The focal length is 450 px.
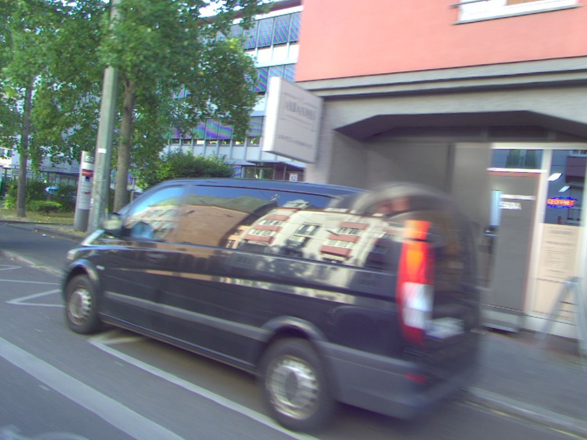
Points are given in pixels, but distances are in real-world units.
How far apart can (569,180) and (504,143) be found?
27.1 ft

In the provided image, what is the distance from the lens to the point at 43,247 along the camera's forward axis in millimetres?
13041

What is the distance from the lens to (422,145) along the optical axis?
864 cm

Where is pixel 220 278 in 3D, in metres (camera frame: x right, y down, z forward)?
(-0.62, 0.49, 3.91)

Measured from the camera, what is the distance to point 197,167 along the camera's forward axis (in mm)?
25028

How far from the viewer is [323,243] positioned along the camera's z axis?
3.47 meters

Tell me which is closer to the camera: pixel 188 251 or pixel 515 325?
pixel 188 251

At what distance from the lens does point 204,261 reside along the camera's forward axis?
4004mm

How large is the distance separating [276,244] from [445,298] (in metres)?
1.41

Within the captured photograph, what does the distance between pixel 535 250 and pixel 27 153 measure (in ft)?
75.9

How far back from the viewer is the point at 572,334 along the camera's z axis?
678 centimetres

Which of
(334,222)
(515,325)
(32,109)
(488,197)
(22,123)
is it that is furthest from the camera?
(22,123)

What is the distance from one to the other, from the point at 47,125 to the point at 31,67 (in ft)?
15.6

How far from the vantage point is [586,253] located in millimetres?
6739

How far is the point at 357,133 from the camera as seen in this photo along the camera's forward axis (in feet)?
30.0

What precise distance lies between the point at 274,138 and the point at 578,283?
5.29 metres

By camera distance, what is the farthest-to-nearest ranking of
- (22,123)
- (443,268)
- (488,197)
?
(22,123), (488,197), (443,268)

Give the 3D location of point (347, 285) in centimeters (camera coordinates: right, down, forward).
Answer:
(38, 45, 312)

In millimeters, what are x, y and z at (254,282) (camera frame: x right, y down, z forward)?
(-308, 485, 3666)

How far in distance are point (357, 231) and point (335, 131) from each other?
6.04m

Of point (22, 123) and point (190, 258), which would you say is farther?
point (22, 123)

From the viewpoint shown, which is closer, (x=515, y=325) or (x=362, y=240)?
(x=362, y=240)

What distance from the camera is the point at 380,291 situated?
2.93 meters
